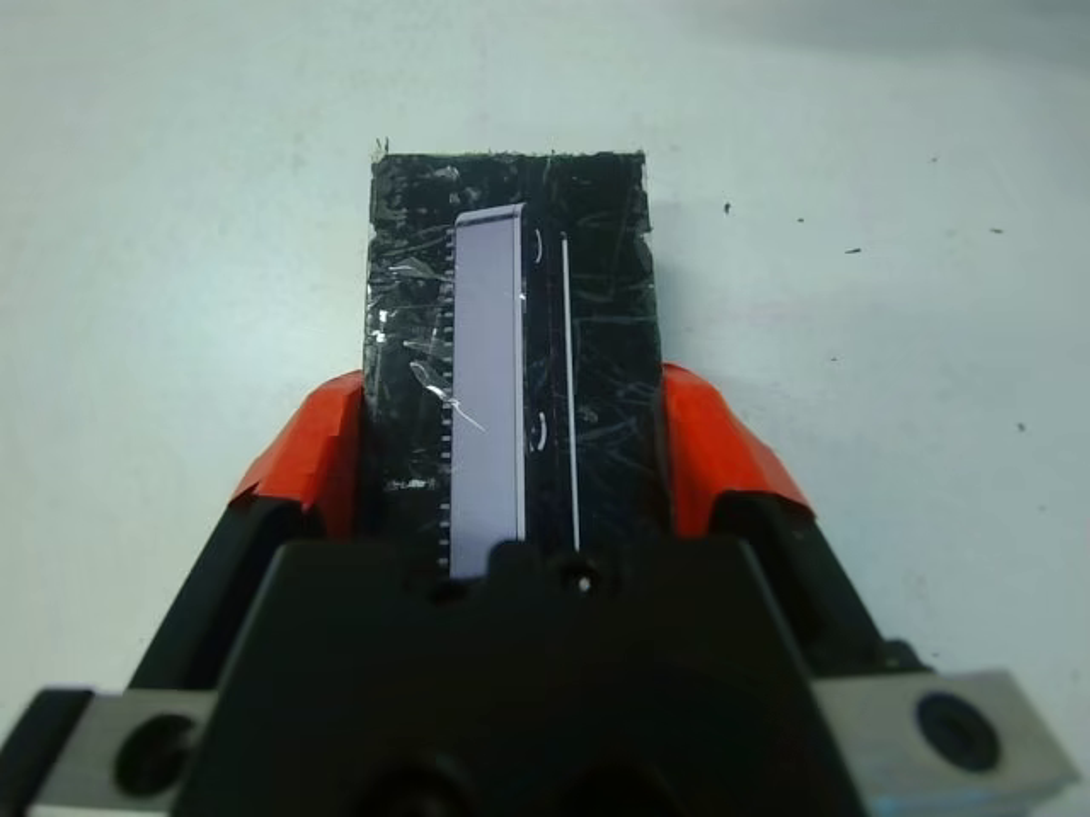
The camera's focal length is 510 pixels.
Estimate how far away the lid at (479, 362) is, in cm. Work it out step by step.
Physical span ≈ 6.1 cm
Edges: (365, 369), (659, 353)
Apparent span = √((659 − 365)² + (369 − 353)²) = 294 px
Distance from the camera = focal length × physical span / apparent span = 510 × 6.1 / 294 = 10.6 cm
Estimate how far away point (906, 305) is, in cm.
11.7
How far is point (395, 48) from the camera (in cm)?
15.0
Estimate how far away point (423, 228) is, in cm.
11.3
